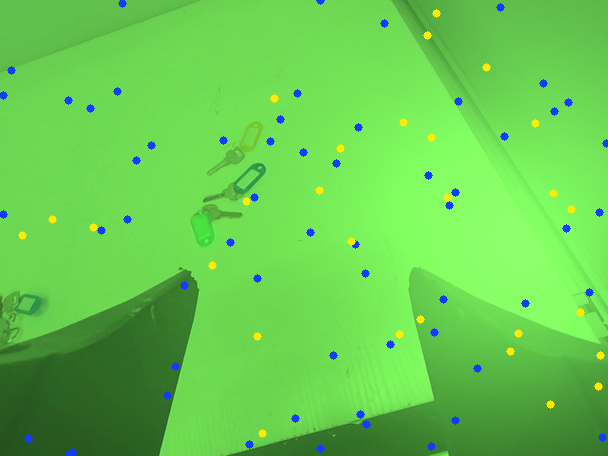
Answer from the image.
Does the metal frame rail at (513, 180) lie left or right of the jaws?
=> right
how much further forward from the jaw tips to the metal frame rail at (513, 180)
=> 21.8 centimeters
